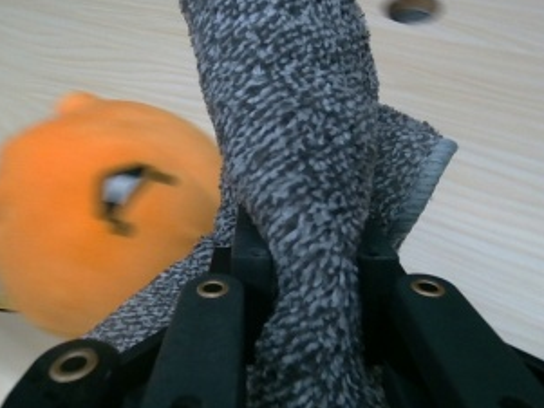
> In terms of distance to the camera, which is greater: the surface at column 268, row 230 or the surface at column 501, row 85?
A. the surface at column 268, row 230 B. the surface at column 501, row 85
B. the surface at column 501, row 85
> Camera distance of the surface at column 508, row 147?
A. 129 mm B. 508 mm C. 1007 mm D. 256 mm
D. 256 mm
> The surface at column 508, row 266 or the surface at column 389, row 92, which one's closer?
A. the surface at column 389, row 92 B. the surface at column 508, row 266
B. the surface at column 508, row 266
